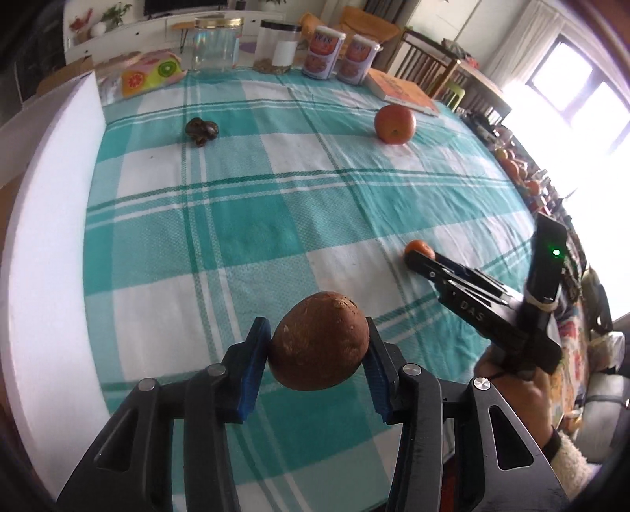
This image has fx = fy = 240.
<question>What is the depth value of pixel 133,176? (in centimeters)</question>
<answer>19.8 centimeters</answer>
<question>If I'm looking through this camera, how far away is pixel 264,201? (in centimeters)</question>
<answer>23.0 centimeters</answer>
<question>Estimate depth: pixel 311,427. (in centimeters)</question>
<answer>15.2 centimeters</answer>
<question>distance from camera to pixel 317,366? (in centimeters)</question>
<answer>9.3 centimeters</answer>
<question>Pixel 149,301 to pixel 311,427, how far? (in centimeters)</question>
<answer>15.8 centimeters</answer>
